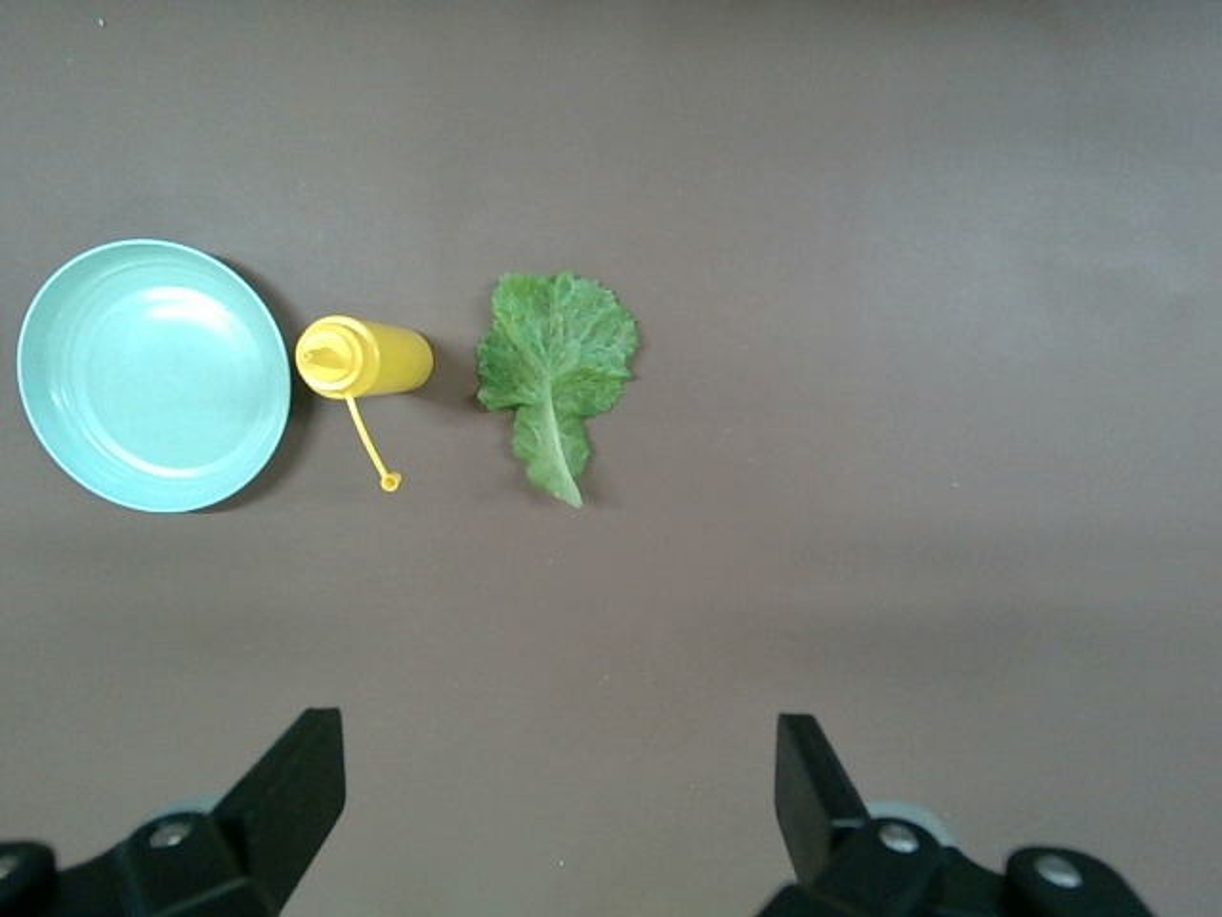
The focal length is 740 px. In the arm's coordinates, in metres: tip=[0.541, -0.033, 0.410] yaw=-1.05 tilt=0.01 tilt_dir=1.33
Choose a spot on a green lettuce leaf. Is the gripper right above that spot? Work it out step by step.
Green lettuce leaf: at (558, 348)
Where the gripper would land: (599, 479)
Error right in the picture ≈ -0.028 m
Error up in the picture ≈ 0.100 m
Picture right, in the arm's axes = (cos(yaw), sin(yaw)) = (cos(-1.05), sin(-1.05)) = (0.498, -0.867)
Picture up, in the arm's axes = (-sin(yaw), cos(yaw)) = (0.867, 0.498)
Move = error right × picture right + error up × picture up = -0.028 × (0.498, -0.867) + 0.100 × (0.867, 0.498) = (0.073, 0.074) m
Target = tip + move = (0.541, -0.033) + (0.073, 0.074) = (0.614, 0.041) m
Length of the move = √(0.073² + 0.074²) = 0.104 m
Lined up (within 0.02 m)? 0.104 ≥ 0.02, so no
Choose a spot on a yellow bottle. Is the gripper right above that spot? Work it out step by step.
Yellow bottle: at (350, 358)
Where the gripper would land: (599, 479)
Error right in the picture ≈ -0.134 m
Error up in the picture ≈ 0.091 m
Picture right, in the arm's axes = (cos(yaw), sin(yaw)) = (cos(-1.05), sin(-1.05)) = (0.498, -0.867)
Picture up, in the arm's axes = (-sin(yaw), cos(yaw)) = (0.867, 0.498)
Move = error right × picture right + error up × picture up = -0.134 × (0.498, -0.867) + 0.091 × (0.867, 0.498) = (0.012, 0.161) m
Target = tip + move = (0.541, -0.033) + (0.012, 0.161) = (0.553, 0.128) m
Length of the move = √(0.012² + 0.161²) = 0.161 m
Lined up (within 0.02 m)? 0.161 ≥ 0.02, so no
